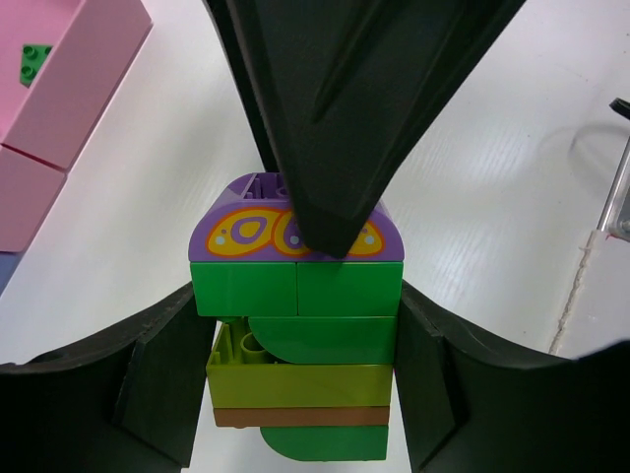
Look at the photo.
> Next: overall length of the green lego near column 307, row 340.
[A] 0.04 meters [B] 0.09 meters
A
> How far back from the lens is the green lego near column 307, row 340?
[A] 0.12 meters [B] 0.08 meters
A
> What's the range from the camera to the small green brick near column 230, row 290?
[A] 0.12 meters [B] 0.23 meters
A
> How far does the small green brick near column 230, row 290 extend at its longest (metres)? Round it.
0.03 meters
